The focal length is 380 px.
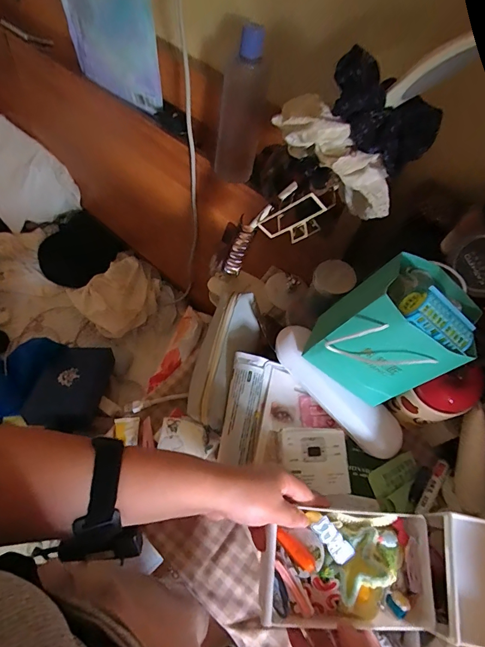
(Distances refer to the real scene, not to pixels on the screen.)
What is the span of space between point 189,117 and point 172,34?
0.18m

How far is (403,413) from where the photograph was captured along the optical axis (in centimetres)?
47.8

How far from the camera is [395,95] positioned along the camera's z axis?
0.35 meters

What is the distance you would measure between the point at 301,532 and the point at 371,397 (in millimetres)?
174

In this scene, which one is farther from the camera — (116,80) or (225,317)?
(116,80)

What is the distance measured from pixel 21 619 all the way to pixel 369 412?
1.294 feet

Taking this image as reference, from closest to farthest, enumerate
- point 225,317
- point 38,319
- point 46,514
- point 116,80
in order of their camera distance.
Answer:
point 46,514
point 225,317
point 116,80
point 38,319

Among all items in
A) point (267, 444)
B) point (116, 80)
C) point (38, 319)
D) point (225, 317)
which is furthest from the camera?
point (38, 319)

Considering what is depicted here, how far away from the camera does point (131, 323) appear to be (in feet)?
3.05

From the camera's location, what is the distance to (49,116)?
0.99m

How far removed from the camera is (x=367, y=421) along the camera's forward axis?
473 millimetres

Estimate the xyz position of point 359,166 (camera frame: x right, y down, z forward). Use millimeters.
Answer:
(116, -155, 375)

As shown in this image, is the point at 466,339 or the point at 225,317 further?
the point at 225,317

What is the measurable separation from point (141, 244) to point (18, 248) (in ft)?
1.03

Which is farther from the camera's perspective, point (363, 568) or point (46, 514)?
point (363, 568)

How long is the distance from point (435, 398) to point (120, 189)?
34.07 inches

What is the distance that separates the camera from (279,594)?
363mm

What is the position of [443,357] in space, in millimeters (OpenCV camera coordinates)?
(190, 32, 359)

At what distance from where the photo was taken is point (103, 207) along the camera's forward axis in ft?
3.44

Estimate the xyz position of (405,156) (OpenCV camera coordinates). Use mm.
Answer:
(163, -167, 379)

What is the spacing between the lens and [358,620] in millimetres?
374

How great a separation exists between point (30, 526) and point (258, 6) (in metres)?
0.84

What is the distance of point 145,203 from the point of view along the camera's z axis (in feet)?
3.10
